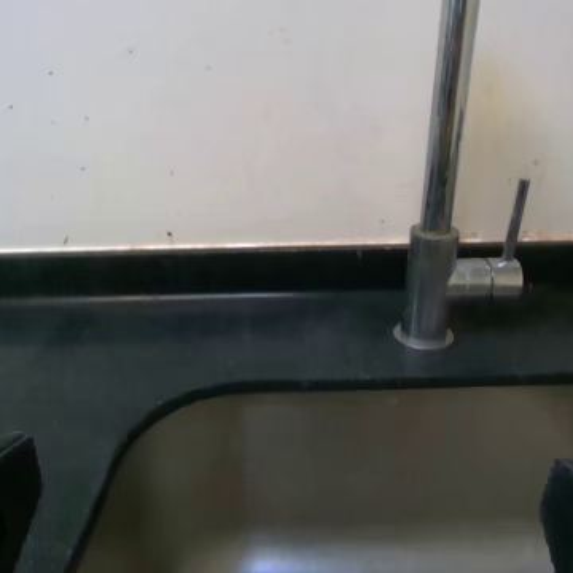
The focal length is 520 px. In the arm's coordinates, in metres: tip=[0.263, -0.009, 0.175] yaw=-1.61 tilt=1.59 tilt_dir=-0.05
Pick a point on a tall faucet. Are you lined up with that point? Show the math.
Tall faucet: pixel (440, 175)
Spot straight below the gripper: below the picture
Offset right in the picture: about 0.101 m
Offset up in the picture: about 0.293 m
Picture right, in the arm's axes = (cos(yaw), sin(yaw)) = (cos(-1.61), sin(-1.61)) = (-0.039, -0.999)
Picture up, in the arm's axes = (-sin(yaw), cos(yaw)) = (0.999, -0.039)
Move = offset right * picture right + offset up * picture up = 0.101 * (-0.039, -0.999) + 0.293 * (0.999, -0.039) = (0.289, -0.112) m
Goal = tip + move = (0.263, -0.009) + (0.289, -0.112) = (0.552, -0.121) m
Distance to move = sqrt(0.289^2 + (-0.112)^2) = 0.310 m
Lined up (within 0.02 m)? 0.310 >= 0.02, so no
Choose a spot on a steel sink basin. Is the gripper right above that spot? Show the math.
Steel sink basin: pixel (422, 462)
Spot straight below the gripper: below the picture
Offset right in the picture: about 0.086 m
Offset up in the picture: about 0.225 m
Picture right, in the arm's axes = (cos(yaw), sin(yaw)) = (cos(-1.61), sin(-1.61)) = (-0.039, -0.999)
Picture up, in the arm's axes = (-sin(yaw), cos(yaw)) = (0.999, -0.039)
Move = offset right * picture right + offset up * picture up = 0.086 * (-0.039, -0.999) + 0.225 * (0.999, -0.039) = (0.221, -0.095) m
Goal = tip + move = (0.263, -0.009) + (0.221, -0.095) = (0.484, -0.104) m
Distance to move = sqrt(0.221^2 + (-0.095)^2) = 0.241 m
Lined up (within 0.02 m)? 0.241 >= 0.02, so no
